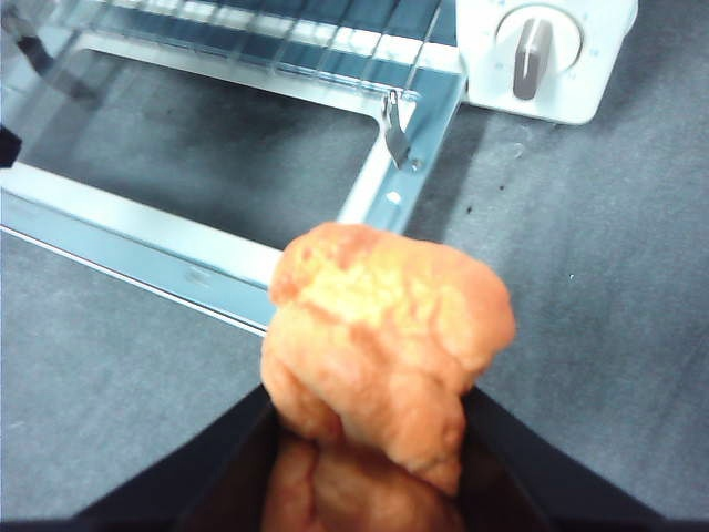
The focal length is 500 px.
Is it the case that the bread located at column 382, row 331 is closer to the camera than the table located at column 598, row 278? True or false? true
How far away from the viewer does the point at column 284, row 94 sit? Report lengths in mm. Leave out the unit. 330
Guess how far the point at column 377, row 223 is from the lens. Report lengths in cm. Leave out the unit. 24.4
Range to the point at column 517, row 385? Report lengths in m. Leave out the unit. 0.243
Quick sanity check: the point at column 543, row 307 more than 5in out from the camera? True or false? true
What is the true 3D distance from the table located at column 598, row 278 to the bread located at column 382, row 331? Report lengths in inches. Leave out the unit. 7.9
